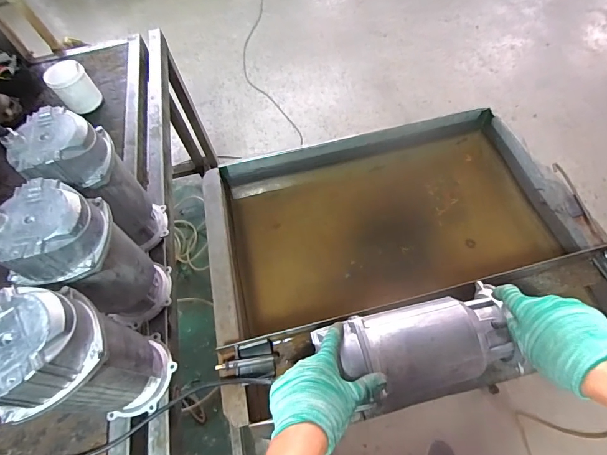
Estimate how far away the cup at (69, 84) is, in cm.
96.1
